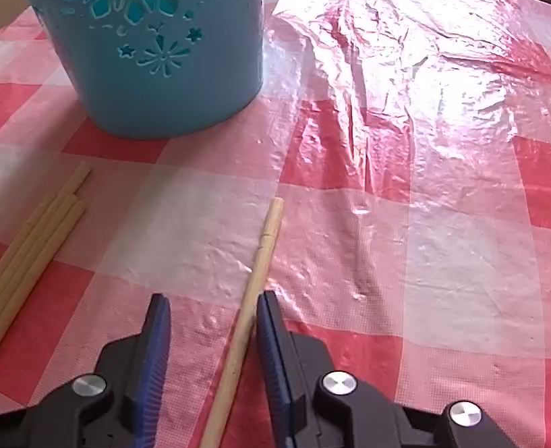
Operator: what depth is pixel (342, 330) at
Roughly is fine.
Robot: Estimated at 13 cm.
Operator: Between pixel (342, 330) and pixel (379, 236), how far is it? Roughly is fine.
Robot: 4 cm
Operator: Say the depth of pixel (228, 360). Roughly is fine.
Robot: About 12 cm.
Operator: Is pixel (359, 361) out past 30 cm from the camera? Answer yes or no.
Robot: No
